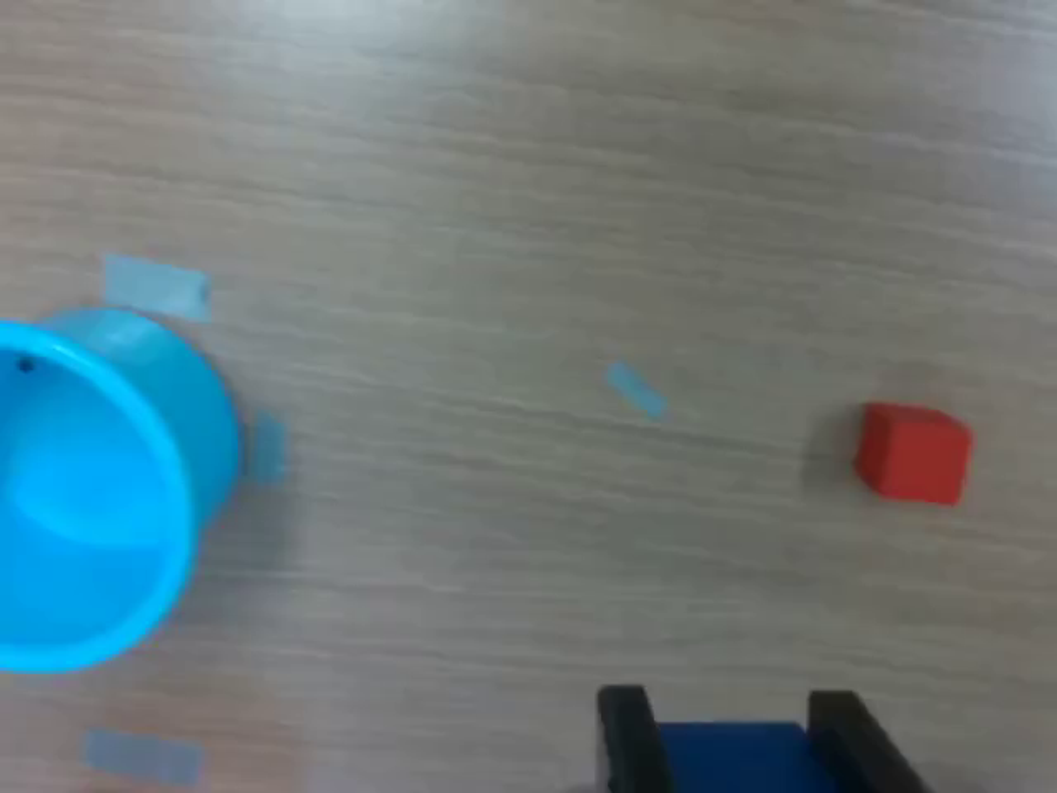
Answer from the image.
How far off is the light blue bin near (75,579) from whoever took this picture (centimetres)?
32.6 cm

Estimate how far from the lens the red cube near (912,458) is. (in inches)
12.4 in

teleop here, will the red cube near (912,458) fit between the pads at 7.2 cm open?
yep

